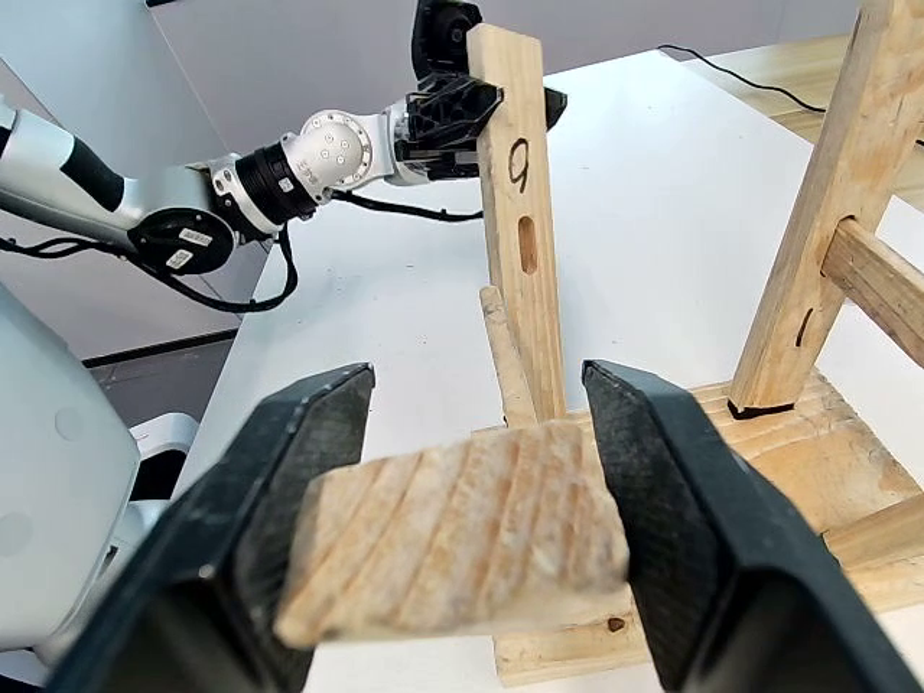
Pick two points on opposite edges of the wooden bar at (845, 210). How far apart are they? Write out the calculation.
True size ≈ 3.7 cm
Edge pixels: (798, 195), (879, 222)
Size in the image = √((879 − 798)² + (222 − 195)²) = 85 px
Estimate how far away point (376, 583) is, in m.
0.059
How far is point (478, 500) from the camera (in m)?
0.066
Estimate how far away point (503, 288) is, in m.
0.244
